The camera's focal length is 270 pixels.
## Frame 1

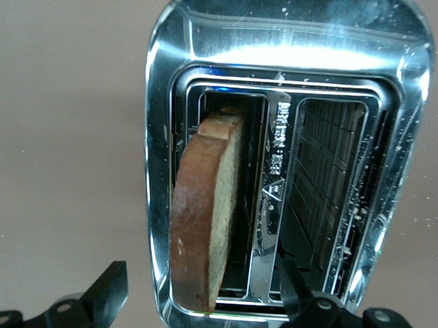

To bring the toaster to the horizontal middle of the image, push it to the left.
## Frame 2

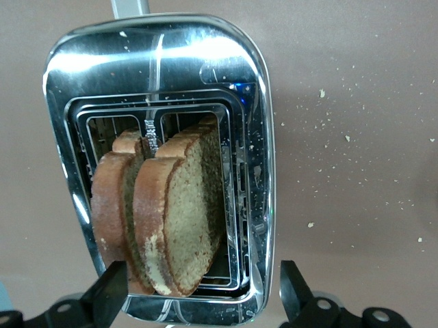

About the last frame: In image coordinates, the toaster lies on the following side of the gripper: left.
